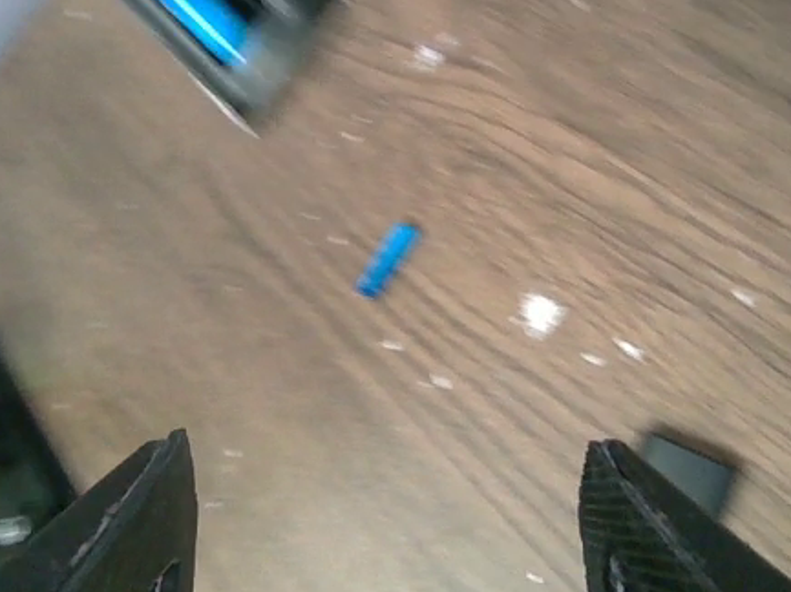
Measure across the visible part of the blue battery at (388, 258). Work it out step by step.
Physical size ≈ 4.5 cm
Endpoints: (365, 294), (412, 223)
Size in the image = √((412 − 365)² + (294 − 223)²) = 85 px
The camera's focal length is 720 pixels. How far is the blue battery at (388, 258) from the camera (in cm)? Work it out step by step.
Distance from the camera = focal length × physical size ÷ size in the image = 720 × 4.5 ÷ 85 = 38.1 cm
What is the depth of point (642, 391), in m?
0.31
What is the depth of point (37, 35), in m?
0.58
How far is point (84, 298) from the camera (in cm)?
47.0
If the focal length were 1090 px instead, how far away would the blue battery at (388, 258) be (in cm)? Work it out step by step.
Distance from the camera = focal length × physical size ÷ size in the image = 1090 × 4.5 ÷ 85 = 57.7 cm
